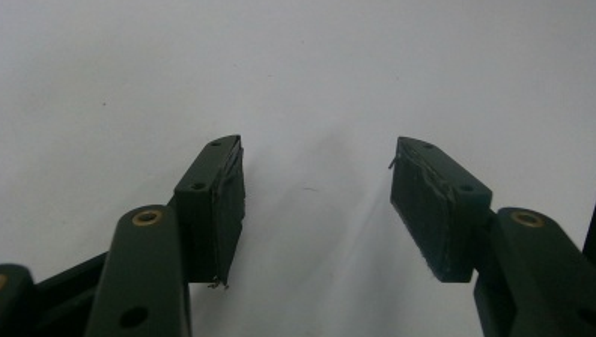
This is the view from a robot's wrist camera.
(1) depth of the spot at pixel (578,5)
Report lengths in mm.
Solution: 181 mm.
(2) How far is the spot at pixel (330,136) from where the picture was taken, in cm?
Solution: 13.1 cm.
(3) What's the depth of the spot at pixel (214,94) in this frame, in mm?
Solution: 128 mm.
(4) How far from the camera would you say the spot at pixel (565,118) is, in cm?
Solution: 15.5 cm.
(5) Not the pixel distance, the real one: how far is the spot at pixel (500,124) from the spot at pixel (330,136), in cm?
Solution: 8.1 cm.
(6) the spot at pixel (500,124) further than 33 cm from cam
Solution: Nope.
